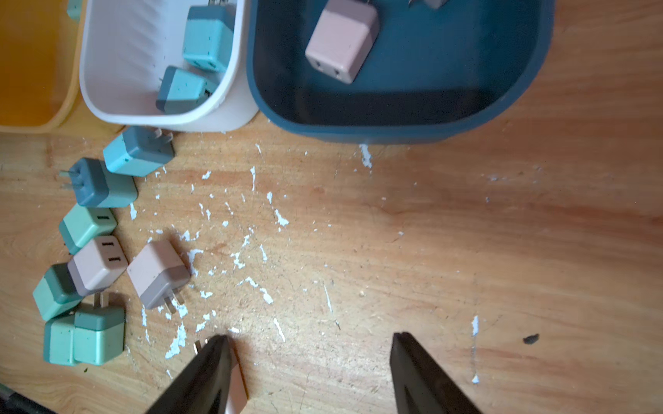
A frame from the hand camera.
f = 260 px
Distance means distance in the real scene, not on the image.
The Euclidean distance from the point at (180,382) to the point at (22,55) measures 44 centimetres.
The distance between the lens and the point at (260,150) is 23 centimetres.
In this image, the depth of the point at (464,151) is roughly 20 centimetres.
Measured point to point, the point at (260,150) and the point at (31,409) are 42 centimetres apart.
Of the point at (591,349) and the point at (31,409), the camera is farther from the point at (31,409).
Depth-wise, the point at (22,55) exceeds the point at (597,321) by 10 centimetres.
